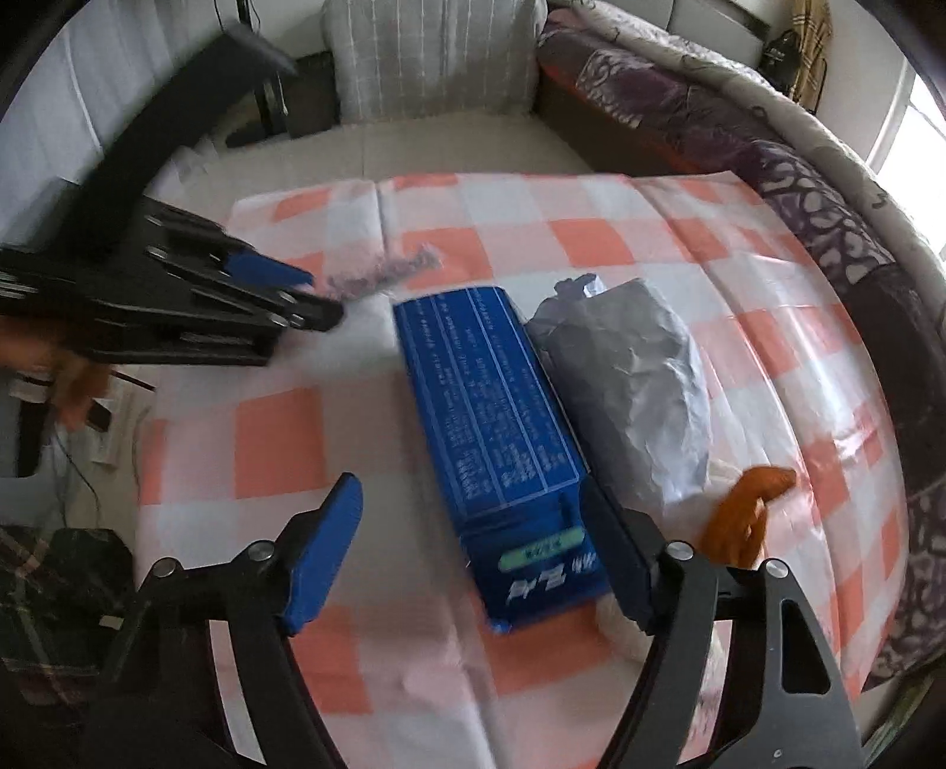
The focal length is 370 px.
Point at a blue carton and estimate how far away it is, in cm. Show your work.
Location: (510, 468)
Opposite edges: (436, 473), (568, 427)
Apparent size = √((568 − 436)² + (473 − 427)²) = 140 px
Physical size ≈ 5.6 cm
Distance from the camera = focal length × physical size / apparent size = 370 × 5.6 / 140 = 14.8 cm
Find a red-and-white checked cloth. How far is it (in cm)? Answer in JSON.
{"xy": [408, 679], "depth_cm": 12.2}
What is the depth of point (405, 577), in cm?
14.6
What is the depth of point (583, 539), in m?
0.125
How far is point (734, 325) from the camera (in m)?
0.222
